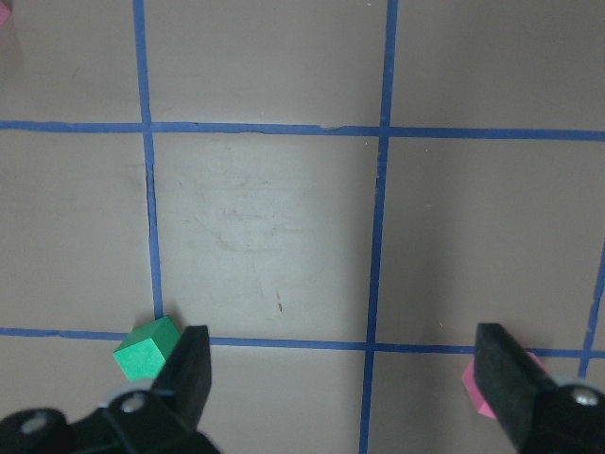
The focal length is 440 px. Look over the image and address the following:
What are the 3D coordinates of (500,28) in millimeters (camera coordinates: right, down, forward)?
(177, -184, 411)

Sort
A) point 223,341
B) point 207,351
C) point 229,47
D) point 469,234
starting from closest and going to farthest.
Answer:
point 207,351
point 229,47
point 469,234
point 223,341

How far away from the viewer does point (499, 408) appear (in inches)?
4.92

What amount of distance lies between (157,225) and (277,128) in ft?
0.545

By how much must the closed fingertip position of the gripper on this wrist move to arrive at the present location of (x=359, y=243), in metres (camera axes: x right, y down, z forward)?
(0.041, -0.020, 0.311)

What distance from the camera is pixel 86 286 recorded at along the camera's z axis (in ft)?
1.624

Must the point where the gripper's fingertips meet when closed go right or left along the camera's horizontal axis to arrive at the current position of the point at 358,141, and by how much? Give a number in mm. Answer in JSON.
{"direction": "right", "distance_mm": 37}

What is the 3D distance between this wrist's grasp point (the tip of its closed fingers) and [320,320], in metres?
0.342

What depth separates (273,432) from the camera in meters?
0.534

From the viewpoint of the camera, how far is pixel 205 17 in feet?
1.378

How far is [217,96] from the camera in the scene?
17.24 inches

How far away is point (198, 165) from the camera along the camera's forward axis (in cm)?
45.6

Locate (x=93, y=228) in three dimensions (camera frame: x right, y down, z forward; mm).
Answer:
(-235, 3, 478)

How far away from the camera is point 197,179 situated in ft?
1.509

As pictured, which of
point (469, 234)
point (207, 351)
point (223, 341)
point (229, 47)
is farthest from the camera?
point (223, 341)

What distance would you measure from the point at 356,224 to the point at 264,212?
98 mm

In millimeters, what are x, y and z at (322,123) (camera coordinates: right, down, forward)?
(13, -102, 441)

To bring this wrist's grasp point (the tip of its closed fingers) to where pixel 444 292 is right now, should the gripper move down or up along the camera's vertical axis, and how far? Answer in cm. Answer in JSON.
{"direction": "down", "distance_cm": 3.4}

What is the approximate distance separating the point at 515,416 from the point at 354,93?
36.4cm

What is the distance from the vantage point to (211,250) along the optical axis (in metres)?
0.479

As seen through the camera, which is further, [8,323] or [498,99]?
[8,323]

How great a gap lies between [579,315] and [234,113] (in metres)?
0.425

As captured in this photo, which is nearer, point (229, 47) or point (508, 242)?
point (229, 47)

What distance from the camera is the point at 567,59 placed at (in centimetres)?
41.5

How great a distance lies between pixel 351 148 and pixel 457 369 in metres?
0.279

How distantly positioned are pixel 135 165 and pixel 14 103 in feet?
0.442
